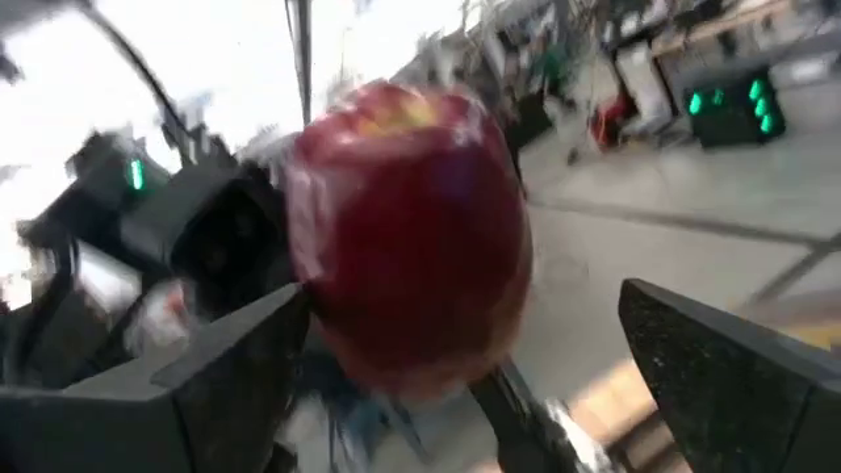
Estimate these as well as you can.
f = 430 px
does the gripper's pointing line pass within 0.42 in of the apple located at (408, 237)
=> No
